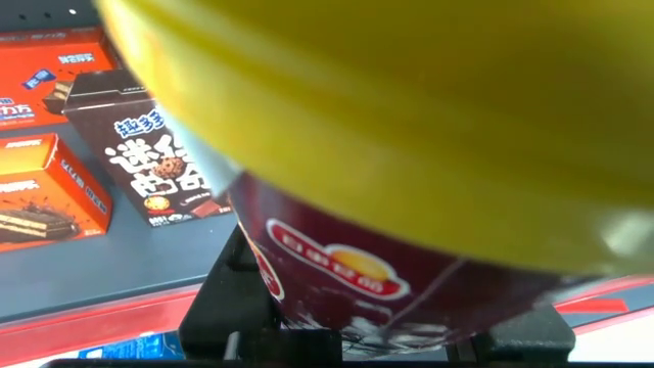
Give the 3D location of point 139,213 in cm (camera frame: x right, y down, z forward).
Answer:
(-16.9, 2.5, 31.3)

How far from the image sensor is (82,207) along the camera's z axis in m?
0.297

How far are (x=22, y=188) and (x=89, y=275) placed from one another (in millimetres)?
92

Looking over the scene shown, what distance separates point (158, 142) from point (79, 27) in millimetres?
236

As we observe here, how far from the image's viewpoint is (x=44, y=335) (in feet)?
0.947

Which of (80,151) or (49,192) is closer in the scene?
(49,192)

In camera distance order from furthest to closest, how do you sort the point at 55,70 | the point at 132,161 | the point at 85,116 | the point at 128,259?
the point at 55,70, the point at 128,259, the point at 132,161, the point at 85,116

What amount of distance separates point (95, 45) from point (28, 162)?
0.167 m

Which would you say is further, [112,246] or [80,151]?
[80,151]

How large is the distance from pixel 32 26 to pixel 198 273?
32.5cm

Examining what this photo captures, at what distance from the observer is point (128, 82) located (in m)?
0.235

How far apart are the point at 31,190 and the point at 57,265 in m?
0.082

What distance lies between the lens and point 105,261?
1.034 ft

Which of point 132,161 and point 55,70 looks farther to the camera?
point 55,70

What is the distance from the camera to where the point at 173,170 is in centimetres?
27.9

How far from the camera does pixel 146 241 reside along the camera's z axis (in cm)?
32.8

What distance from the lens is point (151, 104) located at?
22.9cm

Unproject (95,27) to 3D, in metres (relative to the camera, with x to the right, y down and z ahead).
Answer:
(-0.251, -0.174, 0.376)

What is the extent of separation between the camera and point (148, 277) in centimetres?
30.7

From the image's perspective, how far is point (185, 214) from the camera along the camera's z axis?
32.9cm

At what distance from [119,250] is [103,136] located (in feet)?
0.431

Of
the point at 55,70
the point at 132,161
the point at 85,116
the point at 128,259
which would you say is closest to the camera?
the point at 85,116

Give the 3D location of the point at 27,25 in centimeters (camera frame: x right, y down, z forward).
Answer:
(-31.7, -17.1, 36.7)
